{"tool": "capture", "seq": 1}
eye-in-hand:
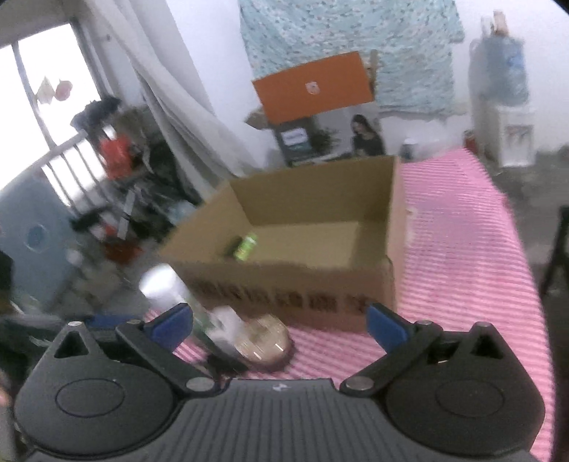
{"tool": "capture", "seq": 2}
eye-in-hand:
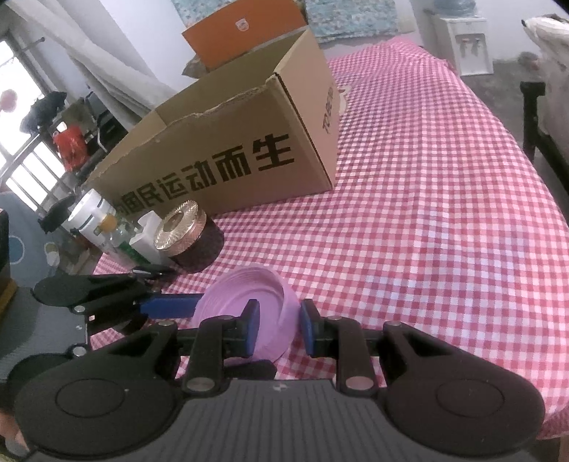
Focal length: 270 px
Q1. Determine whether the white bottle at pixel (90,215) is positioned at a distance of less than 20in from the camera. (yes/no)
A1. yes

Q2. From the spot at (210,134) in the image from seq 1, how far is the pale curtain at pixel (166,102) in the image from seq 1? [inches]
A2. 10.9

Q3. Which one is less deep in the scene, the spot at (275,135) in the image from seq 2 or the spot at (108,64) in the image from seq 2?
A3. spot at (275,135) in the image from seq 2

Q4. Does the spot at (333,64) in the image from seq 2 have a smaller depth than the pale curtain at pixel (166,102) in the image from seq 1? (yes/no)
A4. yes

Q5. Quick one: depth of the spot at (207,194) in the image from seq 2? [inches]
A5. 10.2

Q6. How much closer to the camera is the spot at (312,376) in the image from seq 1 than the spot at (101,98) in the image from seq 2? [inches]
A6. 32.2

